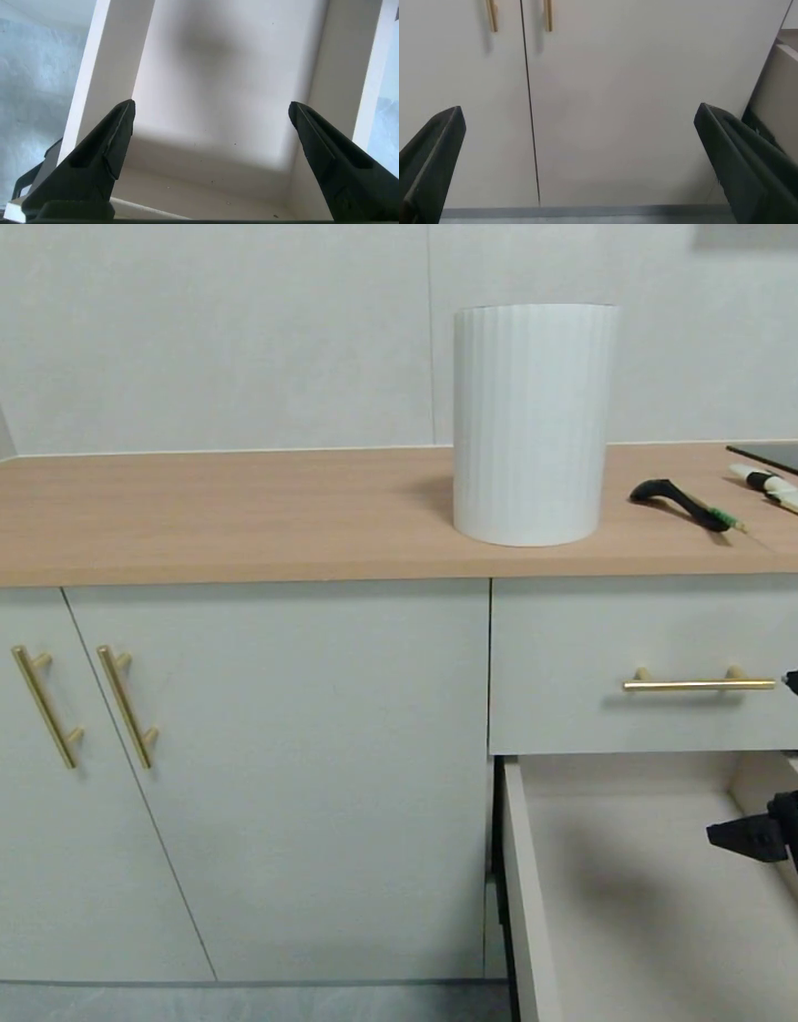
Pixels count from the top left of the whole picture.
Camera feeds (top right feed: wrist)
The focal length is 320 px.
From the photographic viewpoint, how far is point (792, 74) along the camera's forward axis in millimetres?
532

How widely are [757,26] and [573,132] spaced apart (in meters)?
0.34

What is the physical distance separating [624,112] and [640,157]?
0.12m

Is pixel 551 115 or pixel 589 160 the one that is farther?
pixel 589 160

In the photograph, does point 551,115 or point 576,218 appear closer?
point 551,115

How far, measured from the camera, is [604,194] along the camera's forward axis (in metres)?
0.71

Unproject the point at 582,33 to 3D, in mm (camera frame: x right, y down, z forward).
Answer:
(-27, -119, 483)

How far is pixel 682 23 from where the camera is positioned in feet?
1.64

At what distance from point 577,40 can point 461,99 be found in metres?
0.22

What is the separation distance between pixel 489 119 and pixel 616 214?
17.50 inches

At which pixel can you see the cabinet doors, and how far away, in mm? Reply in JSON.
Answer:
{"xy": [636, 77], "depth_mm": 543}

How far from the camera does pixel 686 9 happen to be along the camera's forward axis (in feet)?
1.60

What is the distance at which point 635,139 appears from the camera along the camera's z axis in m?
0.62

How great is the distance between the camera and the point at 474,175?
0.63 meters

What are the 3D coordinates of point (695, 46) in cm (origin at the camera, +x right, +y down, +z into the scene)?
(15.1, -10.2, 52.6)

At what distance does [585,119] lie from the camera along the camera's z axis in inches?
22.84

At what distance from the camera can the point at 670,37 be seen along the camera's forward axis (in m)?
0.51

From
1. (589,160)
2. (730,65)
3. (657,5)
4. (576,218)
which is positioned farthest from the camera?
(576,218)
